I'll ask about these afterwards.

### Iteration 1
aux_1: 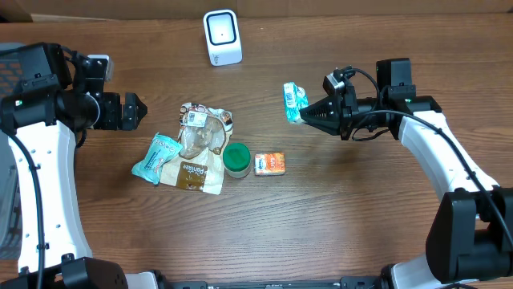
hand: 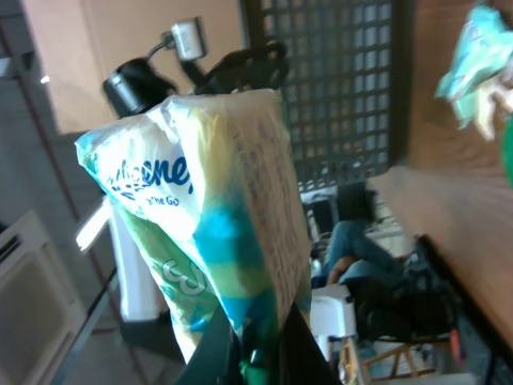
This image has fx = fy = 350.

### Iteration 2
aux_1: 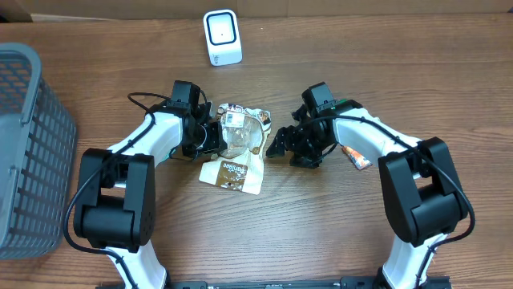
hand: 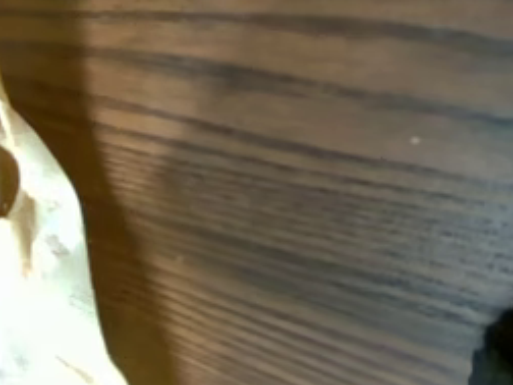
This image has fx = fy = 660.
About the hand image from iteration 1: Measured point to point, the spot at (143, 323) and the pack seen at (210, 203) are 474mm apart.
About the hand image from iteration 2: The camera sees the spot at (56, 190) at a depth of 126mm.
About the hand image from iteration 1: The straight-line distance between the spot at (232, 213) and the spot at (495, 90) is 366mm.
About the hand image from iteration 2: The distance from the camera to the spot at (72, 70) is 113mm.
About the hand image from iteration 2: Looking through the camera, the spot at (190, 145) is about 107mm away.
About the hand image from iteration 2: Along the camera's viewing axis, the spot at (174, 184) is 115mm out.
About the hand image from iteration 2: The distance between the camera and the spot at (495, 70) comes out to 72mm.
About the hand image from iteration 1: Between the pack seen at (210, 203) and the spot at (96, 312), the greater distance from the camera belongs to the spot at (96, 312).
